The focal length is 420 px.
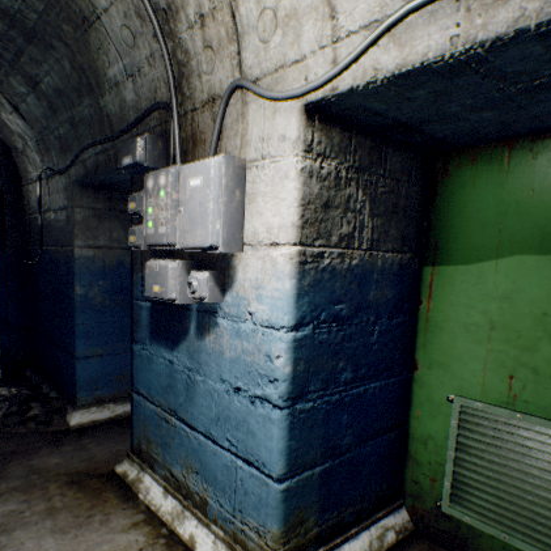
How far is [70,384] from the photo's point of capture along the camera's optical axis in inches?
143

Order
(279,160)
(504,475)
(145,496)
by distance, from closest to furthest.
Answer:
(279,160) < (504,475) < (145,496)

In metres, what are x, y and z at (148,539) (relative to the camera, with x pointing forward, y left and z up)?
(2.10, 0.69, -1.45)

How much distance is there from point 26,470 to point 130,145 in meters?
2.32

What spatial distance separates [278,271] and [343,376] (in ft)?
2.09

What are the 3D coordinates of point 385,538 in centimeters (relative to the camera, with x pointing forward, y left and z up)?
(224, -58, -143)

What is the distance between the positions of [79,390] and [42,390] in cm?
94

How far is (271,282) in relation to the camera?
1754mm

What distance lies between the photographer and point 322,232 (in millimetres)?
1813

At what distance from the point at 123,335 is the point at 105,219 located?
1.09 metres

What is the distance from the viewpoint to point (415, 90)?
1545 mm

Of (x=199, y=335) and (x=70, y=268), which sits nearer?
(x=199, y=335)

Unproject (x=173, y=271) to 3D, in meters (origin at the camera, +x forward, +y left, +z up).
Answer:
(2.02, 0.51, 0.01)

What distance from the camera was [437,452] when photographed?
2337 mm

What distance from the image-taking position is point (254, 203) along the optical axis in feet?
6.00

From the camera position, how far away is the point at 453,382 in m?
2.29

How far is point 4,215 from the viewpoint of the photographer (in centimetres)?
439

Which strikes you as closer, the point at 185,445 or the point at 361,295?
the point at 361,295

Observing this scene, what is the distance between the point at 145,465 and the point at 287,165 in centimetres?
208

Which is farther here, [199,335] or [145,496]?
[145,496]

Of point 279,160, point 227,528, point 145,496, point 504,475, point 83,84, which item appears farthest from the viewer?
point 83,84

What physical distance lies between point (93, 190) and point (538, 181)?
3.12 meters

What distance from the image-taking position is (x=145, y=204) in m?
2.17
